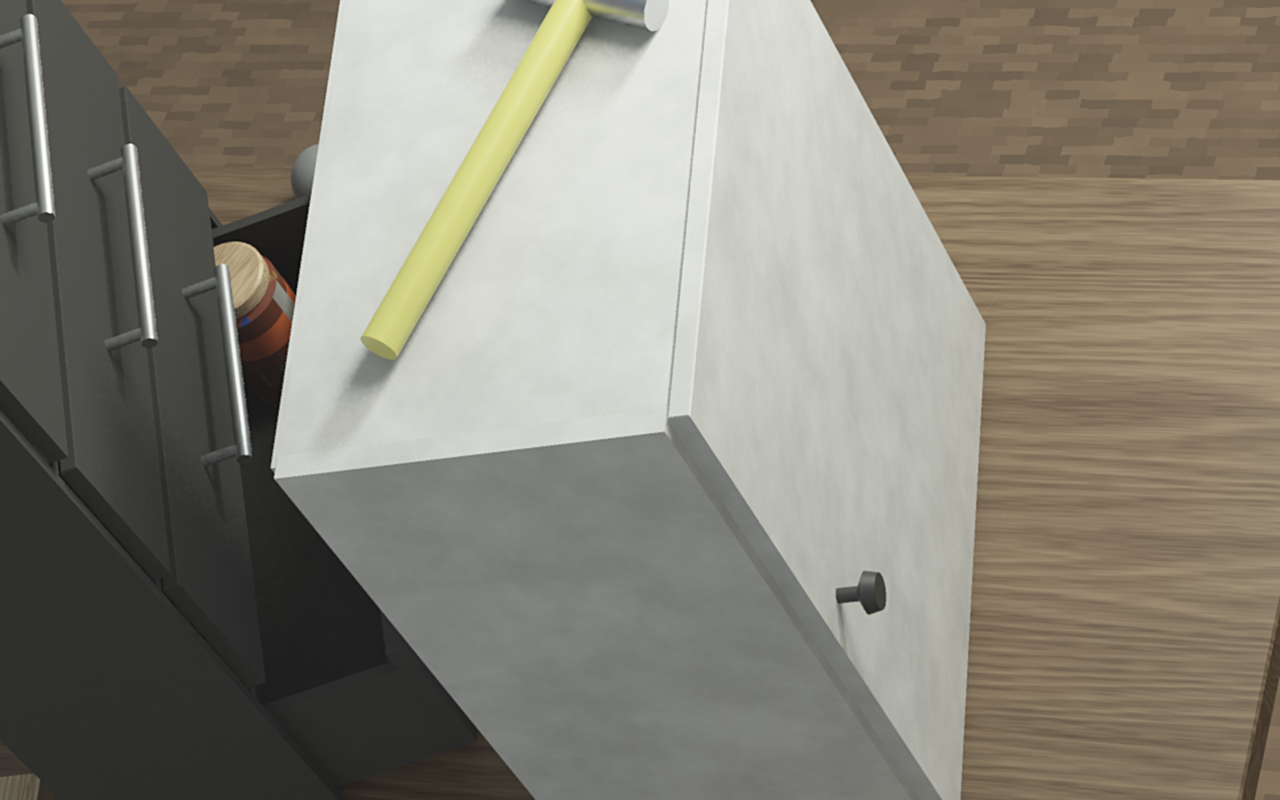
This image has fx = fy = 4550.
### Which is the more faraway one, the surface at <266, 154> or the surface at <689, 622>? Reply in plain English.
That would be the surface at <266, 154>.

### I need the actual distance from the surface at <1119, 274> to the surface at <607, 169>, not the on-screen one. (in m) Reply in plain English.
Best guess: 0.61 meters.

### Is the surface at <295, 632> nearer than 1 meter to the camera or not? (Y/N)
N

### Depth of the surface at <49, 773> from the viewer (m)? Reply in plain English.
3.12 meters from the camera.

